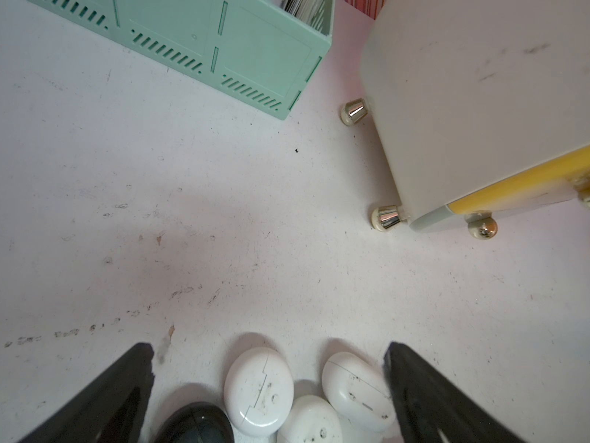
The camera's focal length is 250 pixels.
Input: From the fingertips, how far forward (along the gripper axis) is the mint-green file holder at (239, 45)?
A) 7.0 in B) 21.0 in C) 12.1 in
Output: A) 7.0 in
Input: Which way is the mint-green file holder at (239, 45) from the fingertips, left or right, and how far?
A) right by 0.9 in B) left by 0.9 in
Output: B) left by 0.9 in
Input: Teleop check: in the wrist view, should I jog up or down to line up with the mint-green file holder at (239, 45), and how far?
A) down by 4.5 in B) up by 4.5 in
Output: B) up by 4.5 in
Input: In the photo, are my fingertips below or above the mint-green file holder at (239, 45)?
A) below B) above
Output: A) below
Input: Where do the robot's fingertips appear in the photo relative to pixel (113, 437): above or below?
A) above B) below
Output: A) above
